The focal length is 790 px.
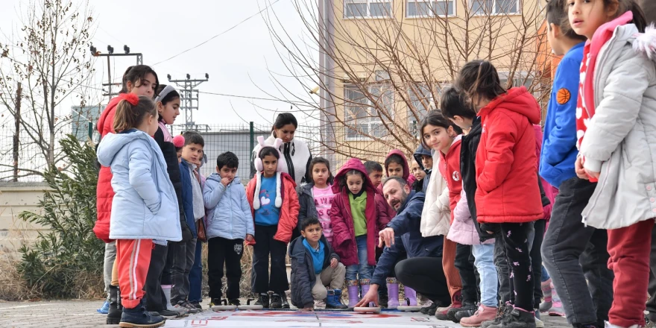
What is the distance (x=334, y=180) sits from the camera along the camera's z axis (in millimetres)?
8023

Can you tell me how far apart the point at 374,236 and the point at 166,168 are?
261 cm

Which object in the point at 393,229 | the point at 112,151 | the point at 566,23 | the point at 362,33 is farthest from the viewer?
the point at 362,33

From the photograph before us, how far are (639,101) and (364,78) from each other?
6499mm

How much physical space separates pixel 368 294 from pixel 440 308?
0.81 m

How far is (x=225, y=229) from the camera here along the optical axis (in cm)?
749

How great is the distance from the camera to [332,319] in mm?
6035

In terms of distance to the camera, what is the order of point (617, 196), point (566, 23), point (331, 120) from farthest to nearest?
point (331, 120) > point (566, 23) > point (617, 196)

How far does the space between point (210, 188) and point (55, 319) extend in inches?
74.7

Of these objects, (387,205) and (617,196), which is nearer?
(617,196)

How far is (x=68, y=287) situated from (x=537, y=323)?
20.7 ft

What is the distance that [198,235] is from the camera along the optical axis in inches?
298

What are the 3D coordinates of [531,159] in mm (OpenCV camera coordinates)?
(1288, -31, 4961)

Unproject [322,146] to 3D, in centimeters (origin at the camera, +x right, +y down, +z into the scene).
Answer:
(-8, -24, 1087)

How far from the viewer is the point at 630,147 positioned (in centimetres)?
353

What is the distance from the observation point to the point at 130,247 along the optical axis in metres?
5.29

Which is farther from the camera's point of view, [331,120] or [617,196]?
[331,120]

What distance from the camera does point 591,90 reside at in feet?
12.2

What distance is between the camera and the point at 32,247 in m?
10.2

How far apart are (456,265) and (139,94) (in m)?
2.86

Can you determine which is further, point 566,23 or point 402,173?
point 402,173

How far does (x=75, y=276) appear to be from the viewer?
31.0ft

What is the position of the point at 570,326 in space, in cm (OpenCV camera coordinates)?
(168, 112, 545)
